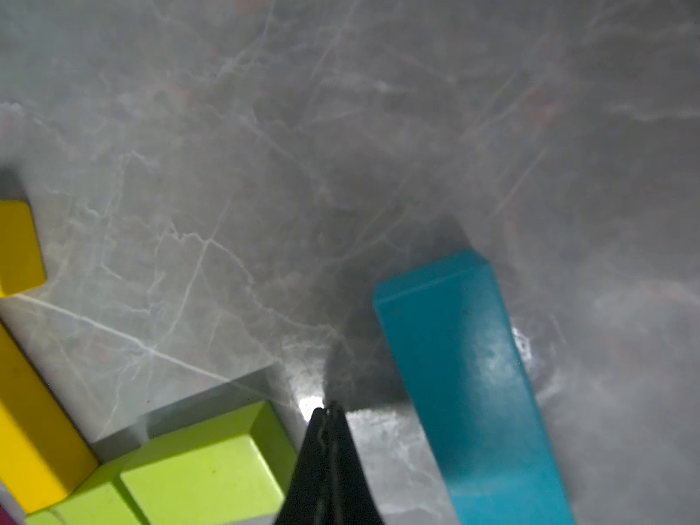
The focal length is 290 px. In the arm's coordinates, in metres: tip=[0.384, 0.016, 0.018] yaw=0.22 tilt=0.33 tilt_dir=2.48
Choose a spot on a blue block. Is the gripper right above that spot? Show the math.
Blue block: at (469, 387)
Going straight down, the gripper lands at: (322, 409)
Gap right in the picture ≈ 0.040 m
Gap up in the picture ≈ 0.024 m
Picture right, in the arm's axes = (cos(yaw), sin(yaw)) = (cos(0.22), sin(0.22)) = (0.976, 0.218)
Picture up, in the arm's axes = (-sin(yaw), cos(yaw)) = (-0.218, 0.976)
Move = gap right · picture right + gap up · picture up = 0.040 · (0.976, 0.218) + 0.024 · (-0.218, 0.976) = (0.034, 0.032) m
Target = tip + move = (0.384, 0.016) + (0.034, 0.032) = (0.418, 0.048) m
Distance to move = √(0.034² + 0.032²) = 0.047 m
Lined up (within 0.02 m)? 0.047 ≥ 0.02, so no
